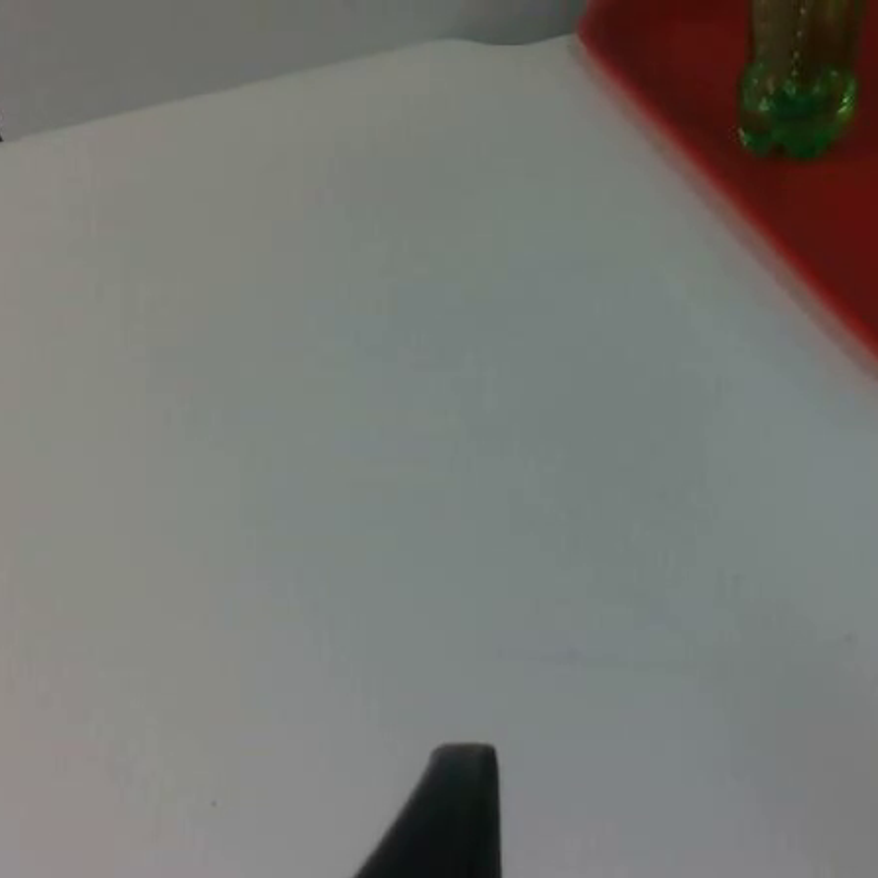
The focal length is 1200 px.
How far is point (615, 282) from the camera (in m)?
0.593
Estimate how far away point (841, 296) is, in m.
0.562
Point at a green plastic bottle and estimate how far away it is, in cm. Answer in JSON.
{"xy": [796, 89], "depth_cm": 61.7}
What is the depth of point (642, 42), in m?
0.724
